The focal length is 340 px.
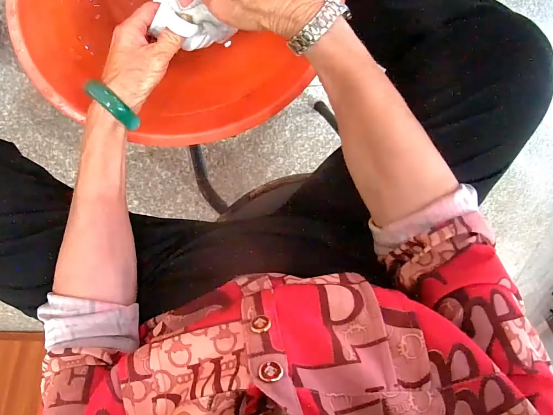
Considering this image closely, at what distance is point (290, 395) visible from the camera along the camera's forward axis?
15.1 centimetres

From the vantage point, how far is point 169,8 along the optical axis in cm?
25.7

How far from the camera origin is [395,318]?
0.619 feet

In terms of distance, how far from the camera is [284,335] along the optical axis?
0.596 ft

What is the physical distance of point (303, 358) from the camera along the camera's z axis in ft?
0.557

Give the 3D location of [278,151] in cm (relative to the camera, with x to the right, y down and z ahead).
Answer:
(0.5, -11.3, 69.3)

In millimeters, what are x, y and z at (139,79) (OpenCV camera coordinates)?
(-109, -108, 253)

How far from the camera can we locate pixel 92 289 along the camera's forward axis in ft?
0.792

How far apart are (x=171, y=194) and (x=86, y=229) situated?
1.460 feet

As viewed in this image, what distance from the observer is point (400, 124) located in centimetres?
22.8

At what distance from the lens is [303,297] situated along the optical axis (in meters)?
0.207

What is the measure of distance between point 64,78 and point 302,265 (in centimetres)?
33.2

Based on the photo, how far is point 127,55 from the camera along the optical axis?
0.800 ft

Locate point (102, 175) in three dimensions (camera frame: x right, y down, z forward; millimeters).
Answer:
(-142, -27, 253)
